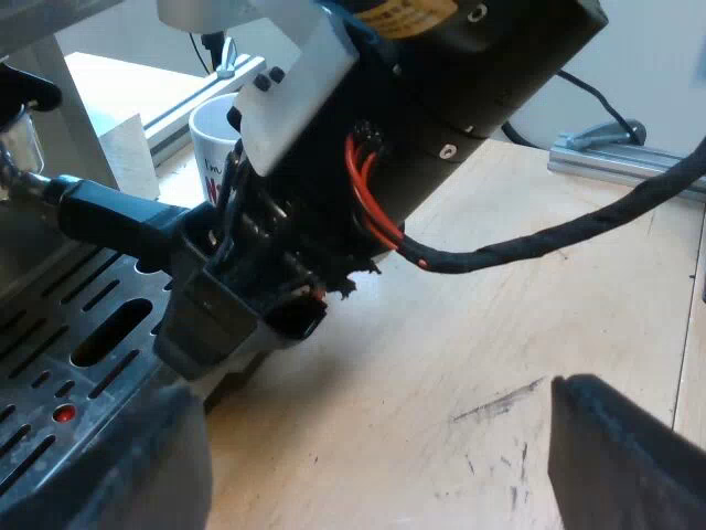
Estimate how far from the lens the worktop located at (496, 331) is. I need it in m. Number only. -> 0.450
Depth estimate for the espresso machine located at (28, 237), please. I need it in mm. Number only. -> 398
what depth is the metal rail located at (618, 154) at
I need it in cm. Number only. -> 59.7
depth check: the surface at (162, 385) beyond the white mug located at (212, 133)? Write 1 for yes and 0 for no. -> 0
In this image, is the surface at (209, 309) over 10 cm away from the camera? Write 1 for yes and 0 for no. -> 1
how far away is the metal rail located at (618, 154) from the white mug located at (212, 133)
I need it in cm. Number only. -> 35.1
